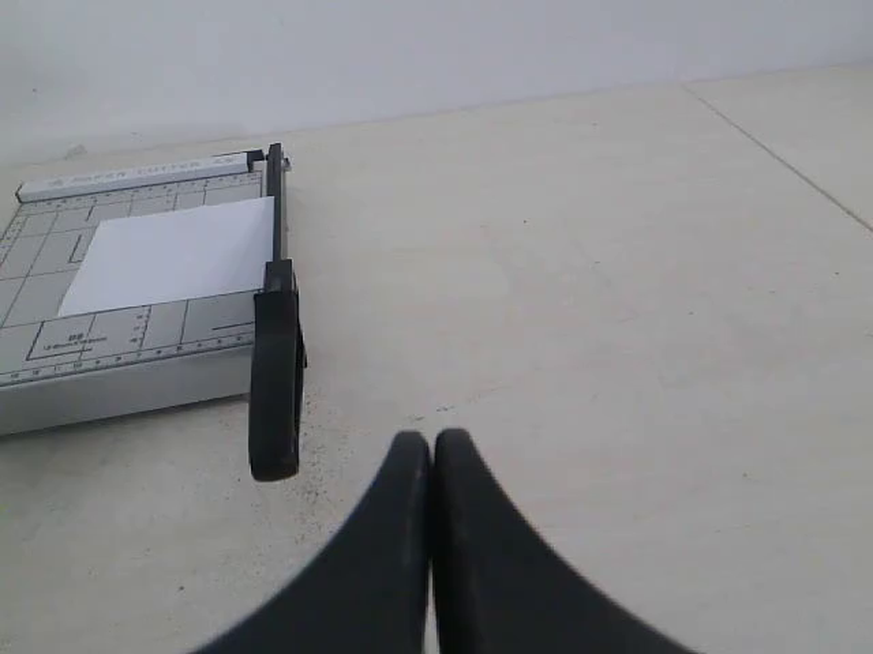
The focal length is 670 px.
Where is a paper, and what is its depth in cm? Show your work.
Position in the image: (205, 251)
Endpoints: (78, 269), (270, 242)
Size in pixels = √((270 − 78)² + (269 − 242)²) = 194 px
Actual size ≈ 11.7 cm
Depth = focal length × actual size ÷ size in pixels = 670 × 11.7 ÷ 194 = 40.4 cm
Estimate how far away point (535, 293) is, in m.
0.425
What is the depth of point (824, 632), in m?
0.251
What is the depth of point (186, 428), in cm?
35.5
